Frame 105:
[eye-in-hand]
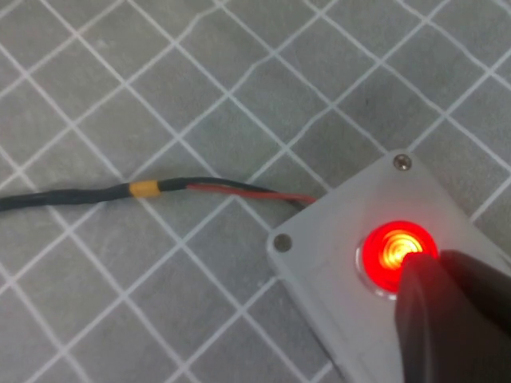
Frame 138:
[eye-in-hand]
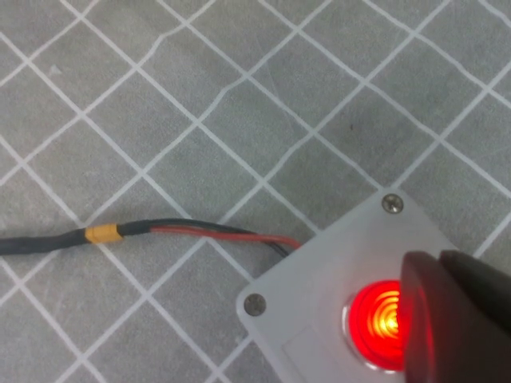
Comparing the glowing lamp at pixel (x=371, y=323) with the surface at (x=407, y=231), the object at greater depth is the surface at (x=407, y=231).
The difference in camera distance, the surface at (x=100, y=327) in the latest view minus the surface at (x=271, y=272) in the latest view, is 62 millimetres.
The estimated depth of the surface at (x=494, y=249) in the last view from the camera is 227 millimetres.
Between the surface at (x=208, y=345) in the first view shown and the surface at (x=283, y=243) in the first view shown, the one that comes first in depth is the surface at (x=283, y=243) in the first view shown.
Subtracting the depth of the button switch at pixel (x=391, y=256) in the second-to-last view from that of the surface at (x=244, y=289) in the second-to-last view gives 83 millimetres.
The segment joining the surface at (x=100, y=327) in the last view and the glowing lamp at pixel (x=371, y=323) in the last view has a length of 140 millimetres.
